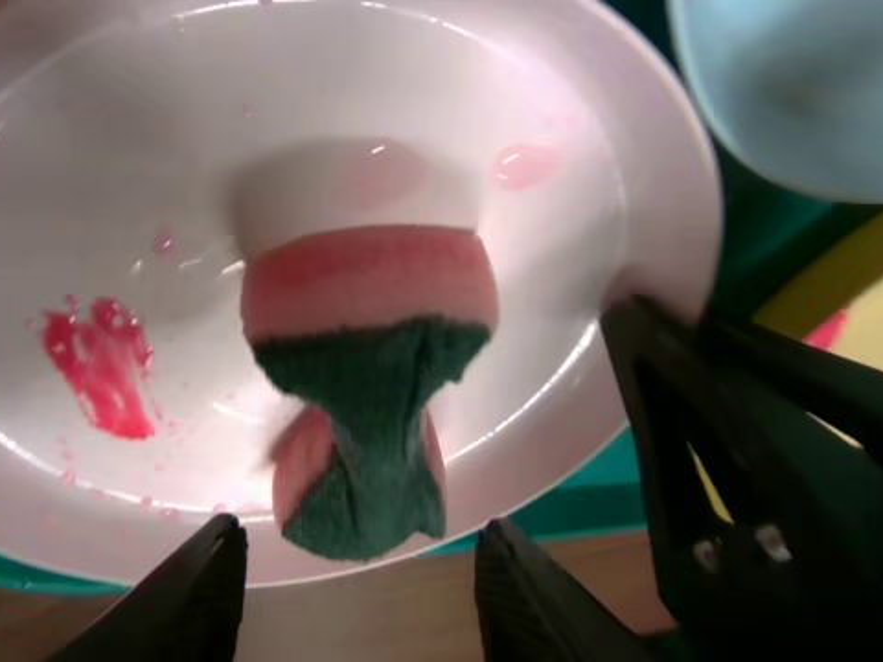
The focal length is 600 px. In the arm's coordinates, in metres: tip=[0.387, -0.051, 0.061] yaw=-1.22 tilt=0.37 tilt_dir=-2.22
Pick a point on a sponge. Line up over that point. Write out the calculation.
Sponge: at (370, 304)
Spot straight below the gripper: (327, 398)
Offset right in the picture ≈ 0.011 m
Offset up in the picture ≈ 0.015 m
Picture right, in the arm's axes = (cos(yaw), sin(yaw)) = (cos(-1.22), sin(-1.22)) = (0.344, -0.939)
Picture up, in the arm's axes = (-sin(yaw), cos(yaw)) = (0.939, 0.344)
Move = offset right × picture right + offset up × picture up = 0.011 × (0.344, -0.939) + 0.015 × (0.939, 0.344) = (0.018, -0.005) m
Target = tip + move = (0.387, -0.051) + (0.018, -0.005) = (0.405, -0.056) m
Distance to move = √(0.018² + (-0.005)²) = 0.019 m
Already lined up (within 0.02 m)? 0.019 < 0.02, so yes
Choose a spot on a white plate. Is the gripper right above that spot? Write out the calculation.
White plate: at (43, 146)
Spot straight below the gripper: (327, 398)
Offset right in the picture ≈ -0.042 m
Offset up in the picture ≈ 0.044 m
Picture right, in the arm's axes = (cos(yaw), sin(yaw)) = (cos(-1.22), sin(-1.22)) = (0.344, -0.939)
Picture up, in the arm's axes = (-sin(yaw), cos(yaw)) = (0.939, 0.344)
Move = offset right × picture right + offset up × picture up = -0.042 × (0.344, -0.939) + 0.044 × (0.939, 0.344) = (0.027, 0.055) m
Target = tip + move = (0.387, -0.051) + (0.027, 0.055) = (0.414, 0.004) m
Distance to move = √(0.027² + 0.055²) = 0.061 m
Lined up (within 0.02 m)? 0.061 ≥ 0.02, so no
